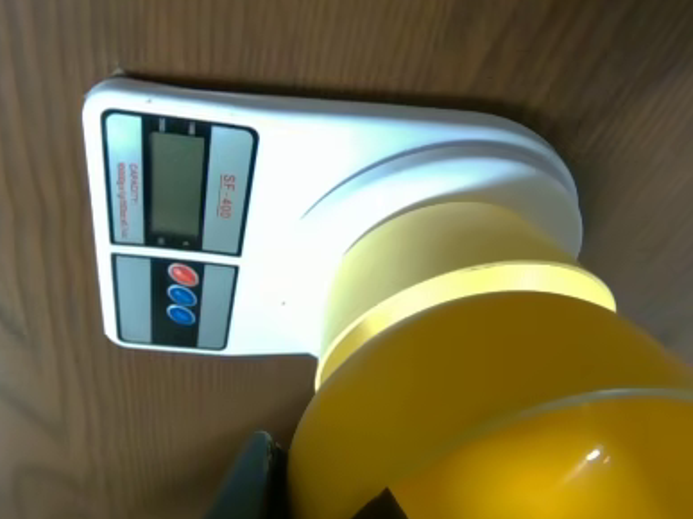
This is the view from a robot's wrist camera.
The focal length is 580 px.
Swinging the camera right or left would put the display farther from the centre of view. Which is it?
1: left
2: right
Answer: 2
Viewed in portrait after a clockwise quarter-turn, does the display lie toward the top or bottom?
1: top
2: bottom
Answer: 1
